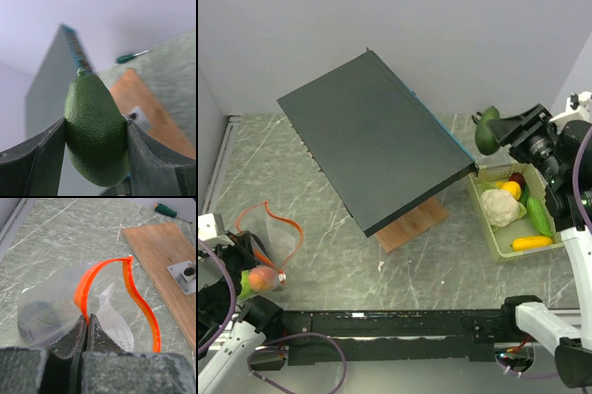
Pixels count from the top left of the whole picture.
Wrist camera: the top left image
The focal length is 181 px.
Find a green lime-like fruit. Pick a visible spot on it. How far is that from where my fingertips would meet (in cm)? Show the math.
Where the fingertips would meet: pixel (96, 121), depth ~ 14.9 cm
Green lime-like fruit: pixel (94, 109), depth ~ 13.6 cm
Ahead = object depth - fingertip depth = 13.6 - 14.9 = -1.3 cm
Right of the fingertips ~ -0.1 cm
Down from the fingertips ~ -1.1 cm
Distance = sqrt(ahead**2 + right**2 + down**2) = sqrt((-1.3)**2 + (-0.1)**2 + (-1.1)**2) = 1.7 cm
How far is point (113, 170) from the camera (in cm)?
13.4
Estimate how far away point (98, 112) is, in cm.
13.5
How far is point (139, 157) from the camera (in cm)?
8.4
